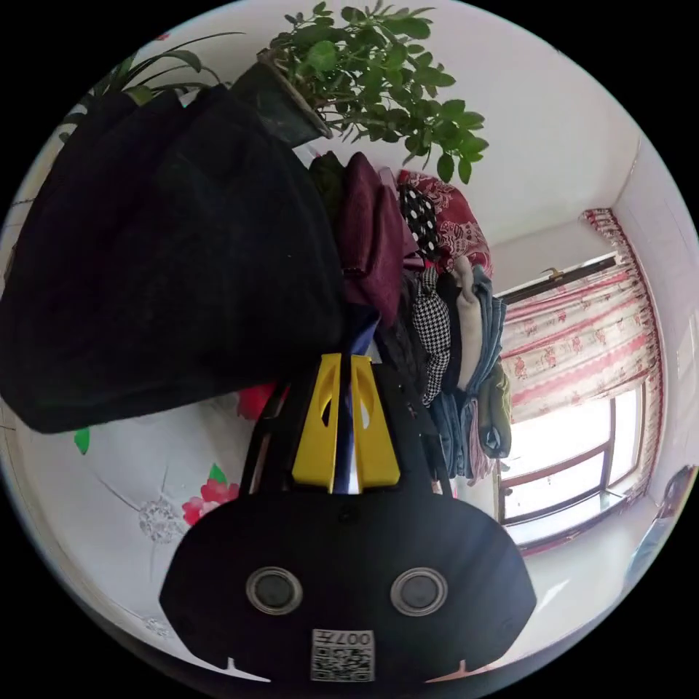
I'd like to know which is nearer the camera: pixel [360, 205] or pixel [350, 510]. pixel [350, 510]
depth check: pixel [399, 225] beyond pixel [378, 213]? Yes or no? yes
Would you say pixel [396, 234] or pixel [370, 290] is farther from the camera? pixel [396, 234]
